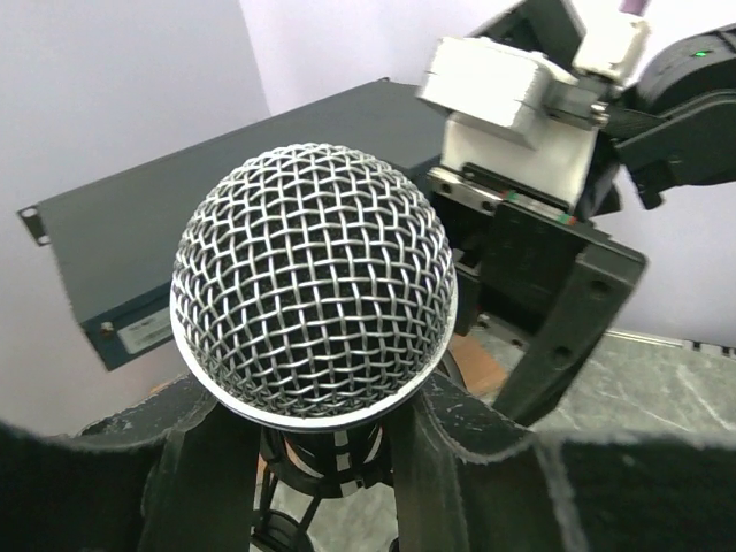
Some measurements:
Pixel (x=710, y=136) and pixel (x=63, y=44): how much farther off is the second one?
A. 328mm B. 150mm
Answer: A. 328mm
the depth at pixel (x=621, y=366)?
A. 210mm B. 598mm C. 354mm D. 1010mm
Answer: B. 598mm
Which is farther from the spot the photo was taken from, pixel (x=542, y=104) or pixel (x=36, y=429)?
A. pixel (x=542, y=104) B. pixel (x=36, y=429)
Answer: B. pixel (x=36, y=429)
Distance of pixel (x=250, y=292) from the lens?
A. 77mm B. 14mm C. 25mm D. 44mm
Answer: A. 77mm
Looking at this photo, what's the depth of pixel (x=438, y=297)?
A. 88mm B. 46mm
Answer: A. 88mm
